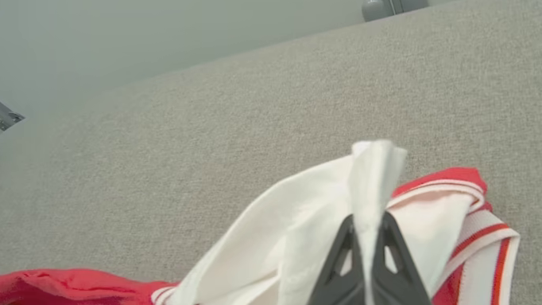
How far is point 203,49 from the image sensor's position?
2.708ft

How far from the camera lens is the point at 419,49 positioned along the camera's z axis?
29.2 centimetres

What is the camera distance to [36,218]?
393 mm

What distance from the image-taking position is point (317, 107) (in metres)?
0.297

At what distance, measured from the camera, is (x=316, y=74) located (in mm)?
332

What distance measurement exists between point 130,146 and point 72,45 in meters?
0.622

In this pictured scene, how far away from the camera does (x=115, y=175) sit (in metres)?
0.372

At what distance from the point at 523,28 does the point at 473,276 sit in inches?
7.57

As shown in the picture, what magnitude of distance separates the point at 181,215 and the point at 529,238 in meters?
0.222

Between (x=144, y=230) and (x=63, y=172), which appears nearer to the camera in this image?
(x=144, y=230)

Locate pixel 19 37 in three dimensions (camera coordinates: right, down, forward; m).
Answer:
(-0.507, -0.232, 0.934)

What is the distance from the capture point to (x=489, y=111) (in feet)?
0.710

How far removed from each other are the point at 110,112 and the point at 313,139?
0.295 meters

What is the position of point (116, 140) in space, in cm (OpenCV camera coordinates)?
(-14.7, -1.0, 42.0)

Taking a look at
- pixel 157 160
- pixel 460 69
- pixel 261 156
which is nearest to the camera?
pixel 460 69

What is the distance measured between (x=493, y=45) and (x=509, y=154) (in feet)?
0.336

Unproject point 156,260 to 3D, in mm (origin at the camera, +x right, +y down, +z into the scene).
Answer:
(-75, 72, 273)

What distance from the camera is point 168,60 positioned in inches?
34.32

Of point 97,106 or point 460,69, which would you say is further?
point 97,106

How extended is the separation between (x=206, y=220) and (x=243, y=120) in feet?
0.313

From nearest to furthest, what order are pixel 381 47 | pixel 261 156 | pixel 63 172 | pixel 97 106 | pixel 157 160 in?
pixel 261 156 < pixel 381 47 < pixel 157 160 < pixel 63 172 < pixel 97 106

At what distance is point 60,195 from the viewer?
0.400m
